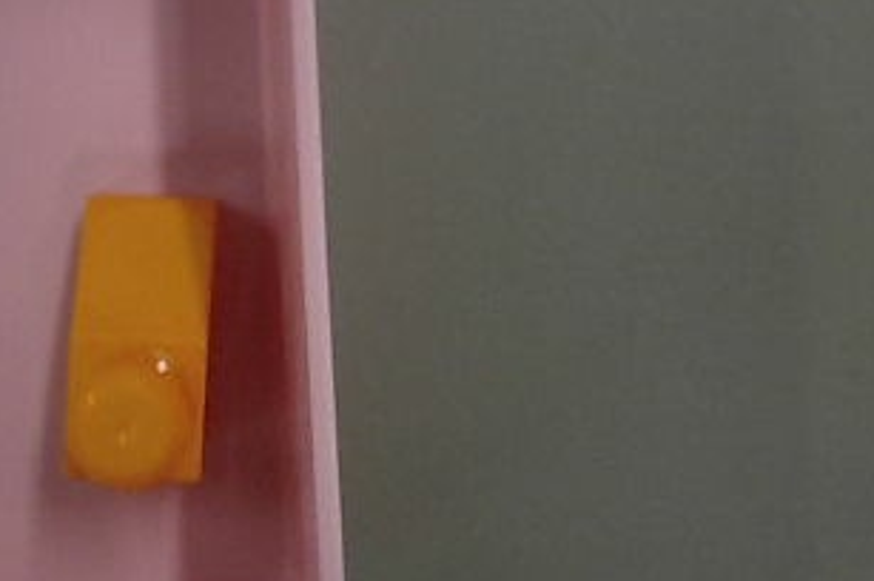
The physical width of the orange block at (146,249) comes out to 3.0 cm.
